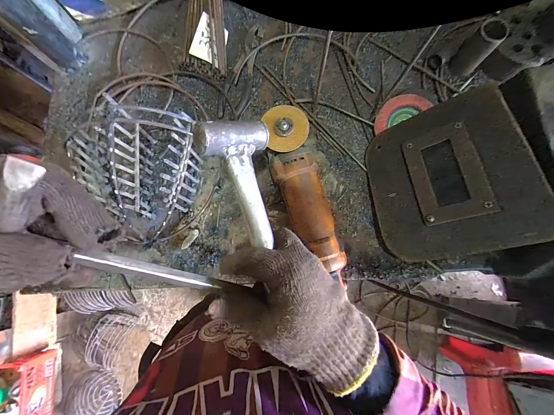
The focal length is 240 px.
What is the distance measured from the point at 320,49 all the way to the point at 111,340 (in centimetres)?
140.9

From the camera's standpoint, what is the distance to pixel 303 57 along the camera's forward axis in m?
0.47

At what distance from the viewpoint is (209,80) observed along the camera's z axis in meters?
0.46

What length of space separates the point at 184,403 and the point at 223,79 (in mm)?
479

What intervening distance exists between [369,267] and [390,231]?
7.0 cm

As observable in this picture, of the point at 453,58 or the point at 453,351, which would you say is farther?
the point at 453,351

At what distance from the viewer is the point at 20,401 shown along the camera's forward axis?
93.6 centimetres

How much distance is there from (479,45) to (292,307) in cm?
51.4

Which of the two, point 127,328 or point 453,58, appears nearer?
point 453,58

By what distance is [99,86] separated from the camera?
18.38 inches

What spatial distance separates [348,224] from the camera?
0.41 meters

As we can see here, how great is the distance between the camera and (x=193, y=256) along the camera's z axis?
40.6cm

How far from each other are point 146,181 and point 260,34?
13.78 inches

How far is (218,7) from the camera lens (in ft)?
1.52

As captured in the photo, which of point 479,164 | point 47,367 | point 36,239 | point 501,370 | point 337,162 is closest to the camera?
point 36,239

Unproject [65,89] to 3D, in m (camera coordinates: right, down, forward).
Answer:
(-0.405, -0.227, 0.468)

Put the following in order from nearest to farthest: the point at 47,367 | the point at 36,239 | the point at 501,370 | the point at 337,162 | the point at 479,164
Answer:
the point at 36,239 < the point at 479,164 < the point at 337,162 < the point at 501,370 < the point at 47,367

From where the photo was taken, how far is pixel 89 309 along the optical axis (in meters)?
1.11

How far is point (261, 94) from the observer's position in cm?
46.1

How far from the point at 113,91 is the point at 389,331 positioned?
1.40m

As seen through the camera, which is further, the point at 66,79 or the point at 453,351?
the point at 453,351

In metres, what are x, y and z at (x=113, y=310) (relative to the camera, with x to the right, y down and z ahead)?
(-0.796, 0.503, 1.187)

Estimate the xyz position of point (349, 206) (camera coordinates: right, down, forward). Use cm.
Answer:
(12.3, -0.1, 41.6)
